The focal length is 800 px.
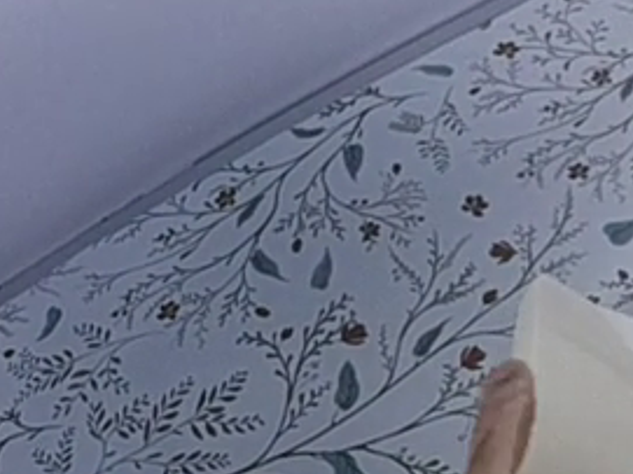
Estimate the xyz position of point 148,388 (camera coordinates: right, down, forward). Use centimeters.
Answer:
(-10.7, 9.5, 49.2)

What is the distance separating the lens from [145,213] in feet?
1.87

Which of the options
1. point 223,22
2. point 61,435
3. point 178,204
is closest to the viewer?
point 61,435

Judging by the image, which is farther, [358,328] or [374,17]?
[374,17]

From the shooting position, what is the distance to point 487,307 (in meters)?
0.47

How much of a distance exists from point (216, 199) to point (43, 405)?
0.19 metres

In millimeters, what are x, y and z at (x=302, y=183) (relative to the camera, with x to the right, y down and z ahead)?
(-10, -37, 553)

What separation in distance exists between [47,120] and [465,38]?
31.5 cm

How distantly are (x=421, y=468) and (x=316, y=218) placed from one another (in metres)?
0.19

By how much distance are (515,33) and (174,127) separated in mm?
267

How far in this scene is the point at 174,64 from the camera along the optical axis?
0.53 meters

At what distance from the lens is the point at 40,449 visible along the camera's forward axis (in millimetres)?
485

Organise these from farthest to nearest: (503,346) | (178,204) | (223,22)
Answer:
(178,204), (223,22), (503,346)

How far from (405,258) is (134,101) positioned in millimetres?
213

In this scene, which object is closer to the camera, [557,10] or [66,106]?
[66,106]

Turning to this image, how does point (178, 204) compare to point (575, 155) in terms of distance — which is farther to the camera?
point (178, 204)

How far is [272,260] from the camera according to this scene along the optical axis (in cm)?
52.4

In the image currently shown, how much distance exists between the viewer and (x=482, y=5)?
61.3cm

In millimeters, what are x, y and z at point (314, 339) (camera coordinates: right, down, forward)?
(-1, 63, 485)

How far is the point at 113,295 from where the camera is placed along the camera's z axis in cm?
53.8

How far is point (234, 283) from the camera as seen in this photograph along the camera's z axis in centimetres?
52.0

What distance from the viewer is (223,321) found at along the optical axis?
507mm

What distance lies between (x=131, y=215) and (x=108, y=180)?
31 millimetres
